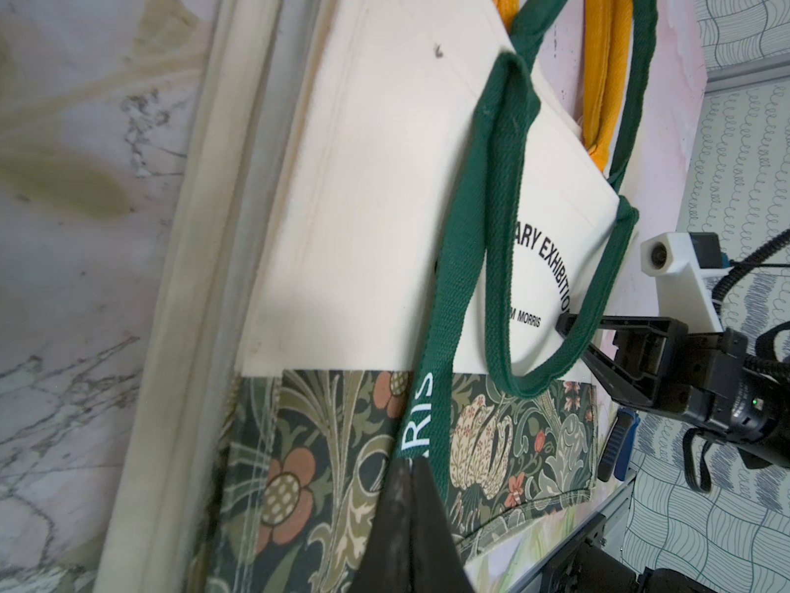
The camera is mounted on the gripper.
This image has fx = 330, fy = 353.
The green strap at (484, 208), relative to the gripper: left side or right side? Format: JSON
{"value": "right"}
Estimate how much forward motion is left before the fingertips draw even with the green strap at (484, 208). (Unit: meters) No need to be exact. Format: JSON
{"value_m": 0.09}
